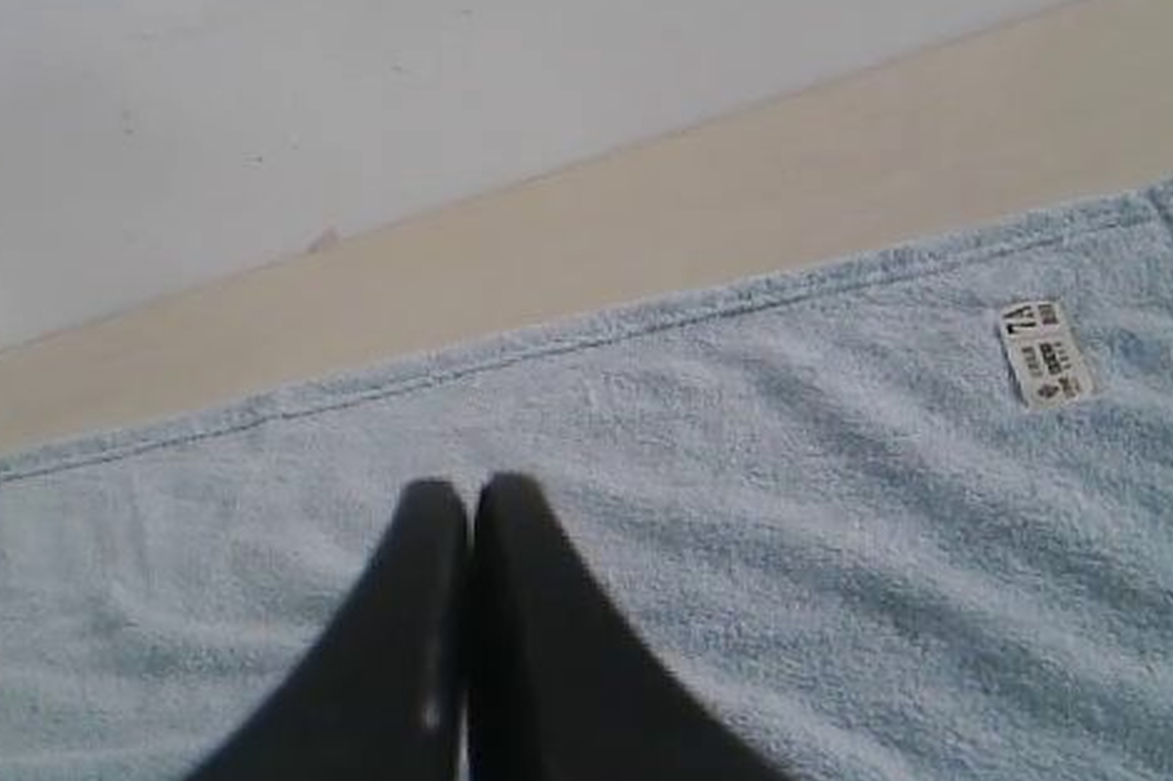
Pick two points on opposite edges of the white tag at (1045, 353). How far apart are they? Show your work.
Physical size ≈ 2.1 cm
Edge pixels: (1010, 366), (1074, 343)
Size in pixels = sqrt((1074 - 1010)^2 + (366 - 343)^2) = 68 px
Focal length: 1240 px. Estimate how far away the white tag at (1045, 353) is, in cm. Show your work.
Distance from the camera = focal length * physical size / size in pixels = 1240 * 2.1 / 68 = 38.3 cm
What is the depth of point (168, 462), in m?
0.58
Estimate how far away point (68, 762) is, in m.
0.42
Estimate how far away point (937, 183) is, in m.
0.54
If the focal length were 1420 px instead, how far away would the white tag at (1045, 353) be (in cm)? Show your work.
Distance from the camera = focal length * physical size / size in pixels = 1420 * 2.1 / 68 = 43.9 cm
